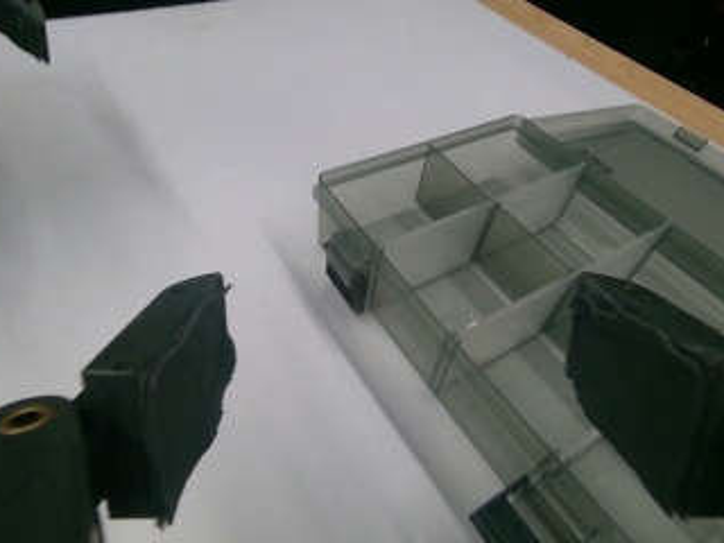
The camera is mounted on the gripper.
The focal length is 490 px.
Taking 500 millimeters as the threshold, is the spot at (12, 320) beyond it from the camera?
nope
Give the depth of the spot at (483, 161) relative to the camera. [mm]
278 millimeters
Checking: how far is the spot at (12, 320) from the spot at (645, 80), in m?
0.513 meters
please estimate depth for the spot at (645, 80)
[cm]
44.9 centimeters
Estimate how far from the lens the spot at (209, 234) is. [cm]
24.8 centimeters
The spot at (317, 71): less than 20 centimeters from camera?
nope
